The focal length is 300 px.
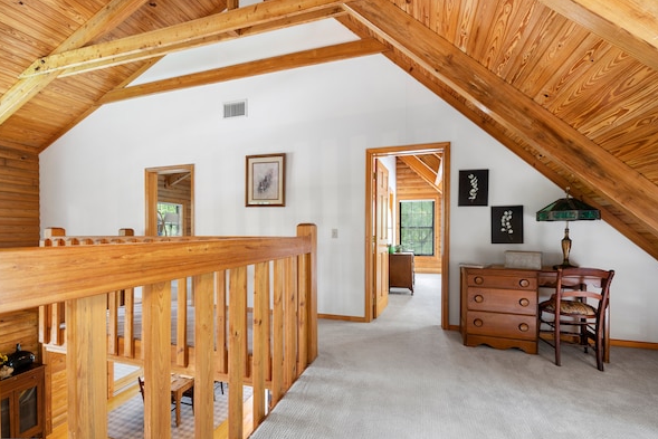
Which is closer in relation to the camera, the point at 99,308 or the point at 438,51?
the point at 99,308

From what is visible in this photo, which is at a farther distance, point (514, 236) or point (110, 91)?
point (110, 91)

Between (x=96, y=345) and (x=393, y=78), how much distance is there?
3443 millimetres

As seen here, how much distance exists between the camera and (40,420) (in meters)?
3.56

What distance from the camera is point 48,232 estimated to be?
249cm

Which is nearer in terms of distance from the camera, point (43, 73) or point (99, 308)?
point (99, 308)

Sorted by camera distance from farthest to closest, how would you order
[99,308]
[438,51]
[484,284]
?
[484,284] → [438,51] → [99,308]

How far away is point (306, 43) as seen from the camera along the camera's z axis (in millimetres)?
3694

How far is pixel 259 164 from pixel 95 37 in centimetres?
250

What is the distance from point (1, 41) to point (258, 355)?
4.81 meters

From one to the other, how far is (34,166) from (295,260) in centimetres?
595

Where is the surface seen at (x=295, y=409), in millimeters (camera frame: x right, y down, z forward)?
(-176, 989, 1567)

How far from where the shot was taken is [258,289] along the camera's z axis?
1.57m

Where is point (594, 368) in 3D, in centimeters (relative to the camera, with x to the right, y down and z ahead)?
(192, 107, 221)

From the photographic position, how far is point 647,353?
255 centimetres

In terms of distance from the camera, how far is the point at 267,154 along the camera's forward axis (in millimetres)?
3829

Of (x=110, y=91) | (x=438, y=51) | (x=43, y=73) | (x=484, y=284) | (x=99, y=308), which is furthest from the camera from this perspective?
(x=110, y=91)

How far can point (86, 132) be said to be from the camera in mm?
4915

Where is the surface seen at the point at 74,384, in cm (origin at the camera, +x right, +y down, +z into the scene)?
(-59, 38, 69)

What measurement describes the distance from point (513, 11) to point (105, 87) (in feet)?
18.0

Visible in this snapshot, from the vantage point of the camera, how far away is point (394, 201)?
7.75m

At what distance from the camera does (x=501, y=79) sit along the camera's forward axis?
1.94m

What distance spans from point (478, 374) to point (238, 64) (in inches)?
167
